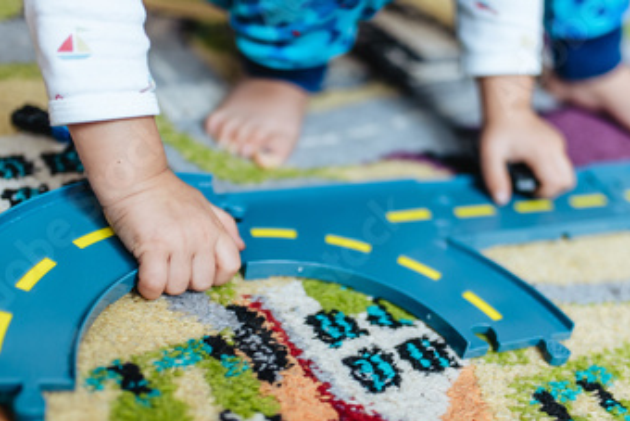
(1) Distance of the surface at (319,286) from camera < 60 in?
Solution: yes
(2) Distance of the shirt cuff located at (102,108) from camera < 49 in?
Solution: yes
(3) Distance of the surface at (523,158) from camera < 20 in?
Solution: no
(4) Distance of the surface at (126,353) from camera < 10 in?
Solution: no
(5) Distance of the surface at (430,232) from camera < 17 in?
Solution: no
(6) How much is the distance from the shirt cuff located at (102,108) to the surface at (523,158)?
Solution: 27.2 cm
